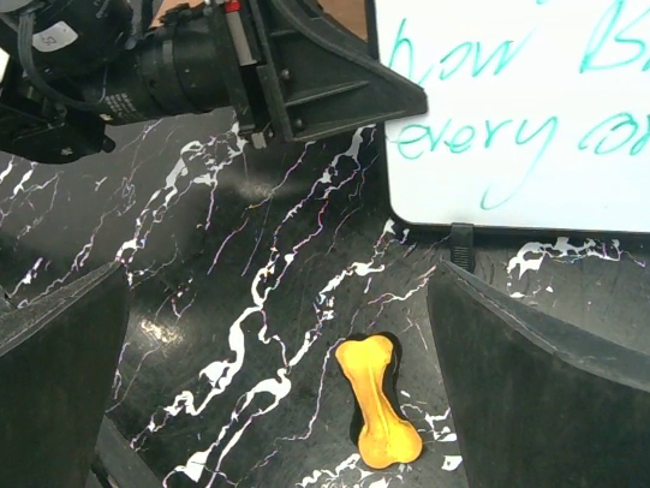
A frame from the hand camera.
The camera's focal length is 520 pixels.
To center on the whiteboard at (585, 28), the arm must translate right.
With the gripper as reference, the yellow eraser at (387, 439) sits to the right.
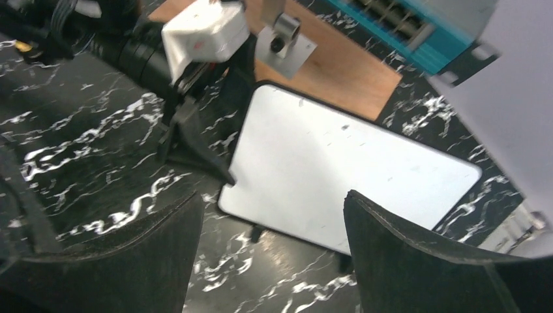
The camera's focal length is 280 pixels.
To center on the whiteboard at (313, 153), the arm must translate right.
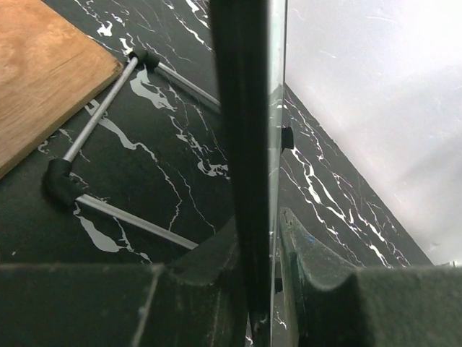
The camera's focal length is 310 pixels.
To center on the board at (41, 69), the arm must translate left.
